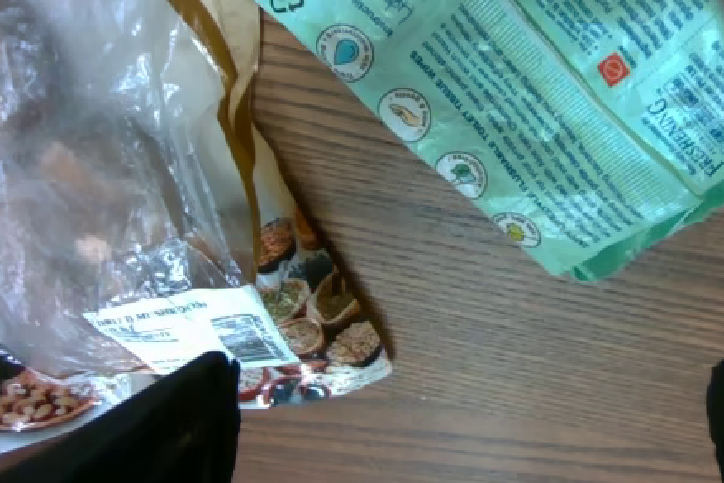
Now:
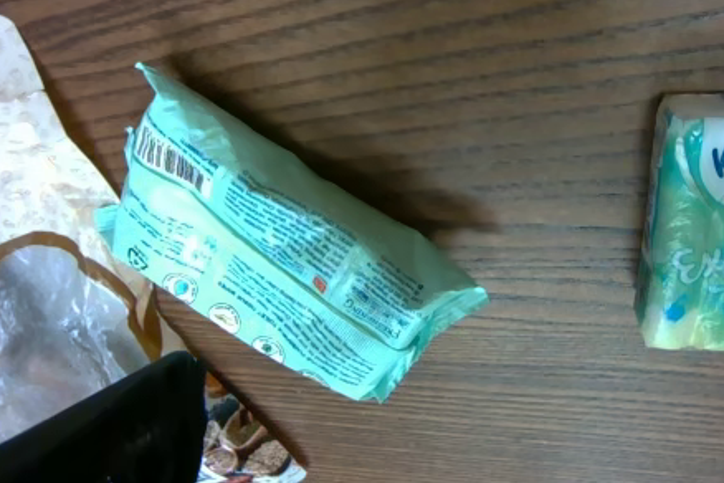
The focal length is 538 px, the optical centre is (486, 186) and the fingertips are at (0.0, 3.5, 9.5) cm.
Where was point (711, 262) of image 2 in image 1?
out of view
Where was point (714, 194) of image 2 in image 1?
out of view
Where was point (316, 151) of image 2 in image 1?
out of view
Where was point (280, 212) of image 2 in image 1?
out of view
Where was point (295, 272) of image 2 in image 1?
[574, 43]
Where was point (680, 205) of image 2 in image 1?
out of view
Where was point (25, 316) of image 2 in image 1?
[53, 73]
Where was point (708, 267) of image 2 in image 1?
out of view
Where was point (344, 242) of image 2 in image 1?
out of view
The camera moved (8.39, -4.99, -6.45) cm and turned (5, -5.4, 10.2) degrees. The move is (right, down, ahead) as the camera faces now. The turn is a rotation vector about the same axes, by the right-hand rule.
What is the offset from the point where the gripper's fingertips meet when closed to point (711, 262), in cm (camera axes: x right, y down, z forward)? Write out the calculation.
In image 1: out of view, so can't triangulate
Estimated depth ≈ 14.7 cm
Right of the camera = (x - centre x) · depth / focal length = (711 - 486) · 14.7 / 538 = 6.1 cm
Down from the camera = (y - centre y) · depth / focal length = (262 - 186) · 14.7 / 538 = 2.1 cm
From the fingertips = (right, down, depth) - fingertips = (6.1, 2.1, 14.7) - (0.0, 3.5, 9.5) = (6.1, -1.4, 5.2) cm
Would closing now pinch that exact spot? no
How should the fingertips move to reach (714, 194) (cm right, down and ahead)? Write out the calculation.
In image 1: out of view, so can't triangulate
Estimated depth ≈ 13.9 cm
Right of the camera = (x - centre x) · depth / focal length = (714 - 486) · 13.9 / 538 = 5.9 cm
Down from the camera = (y - centre y) · depth / focal length = (194 - 186) · 13.9 / 538 = 0.2 cm
From the fingertips = (right, down, depth) - fingertips = (5.9, 0.2, 13.9) - (0.0, 3.5, 9.5) = (5.9, -3.3, 4.4) cm
Would closing now pinch that exact spot? no
